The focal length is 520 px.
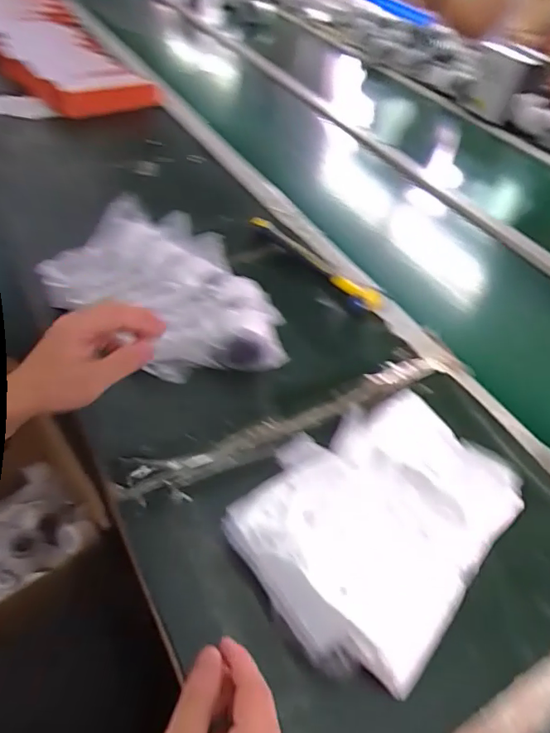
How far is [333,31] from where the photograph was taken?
1.716m

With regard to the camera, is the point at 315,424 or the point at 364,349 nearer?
the point at 315,424

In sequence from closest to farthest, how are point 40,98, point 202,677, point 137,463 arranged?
point 202,677
point 137,463
point 40,98

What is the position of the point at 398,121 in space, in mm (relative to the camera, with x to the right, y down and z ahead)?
(447, -893, 1888)

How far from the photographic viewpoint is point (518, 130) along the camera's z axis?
124.2 centimetres

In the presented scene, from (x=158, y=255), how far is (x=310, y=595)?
444 mm

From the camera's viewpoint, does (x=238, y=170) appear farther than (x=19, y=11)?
No

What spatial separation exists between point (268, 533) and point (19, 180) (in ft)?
2.684

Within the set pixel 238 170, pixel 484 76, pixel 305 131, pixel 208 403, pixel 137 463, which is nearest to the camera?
pixel 137 463

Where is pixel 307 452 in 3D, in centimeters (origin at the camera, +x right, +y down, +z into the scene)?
(3.2, 8.5, 50.7)

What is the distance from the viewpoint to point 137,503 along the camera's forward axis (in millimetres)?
489

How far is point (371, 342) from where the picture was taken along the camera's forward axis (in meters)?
0.676

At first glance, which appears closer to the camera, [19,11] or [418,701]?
[418,701]

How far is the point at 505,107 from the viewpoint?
1220mm

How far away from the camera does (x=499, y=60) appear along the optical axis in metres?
1.188

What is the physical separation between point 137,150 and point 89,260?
43.3cm

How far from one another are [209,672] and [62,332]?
273 mm

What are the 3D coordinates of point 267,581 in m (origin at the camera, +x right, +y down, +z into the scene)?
(-0.006, 0.173, 0.418)

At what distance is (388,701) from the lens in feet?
1.299

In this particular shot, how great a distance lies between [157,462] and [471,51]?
1.395m

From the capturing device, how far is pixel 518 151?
1.259 metres

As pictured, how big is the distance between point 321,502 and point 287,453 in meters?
0.083

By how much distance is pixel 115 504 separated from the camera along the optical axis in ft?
1.602
